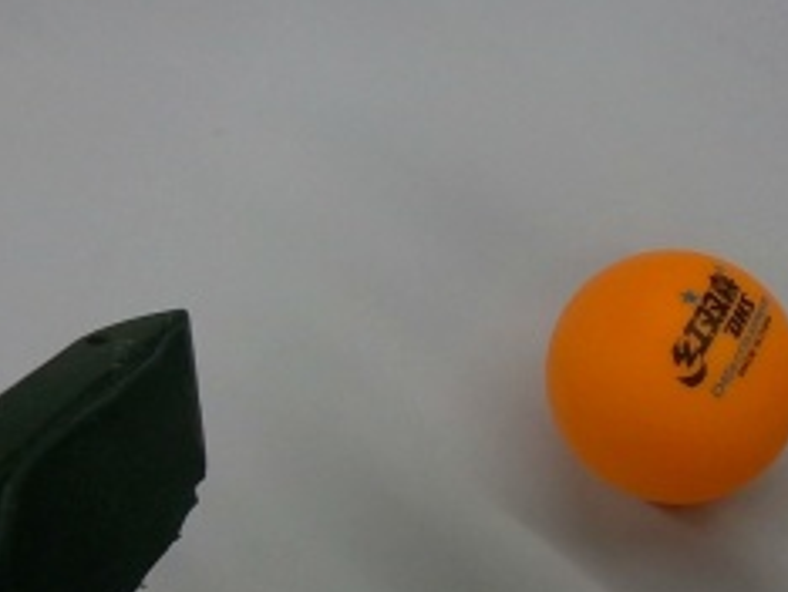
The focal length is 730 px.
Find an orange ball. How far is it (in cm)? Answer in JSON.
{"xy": [671, 361], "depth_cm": 9.8}
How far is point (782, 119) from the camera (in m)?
0.170
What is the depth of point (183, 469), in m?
0.080
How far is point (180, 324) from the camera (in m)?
0.082
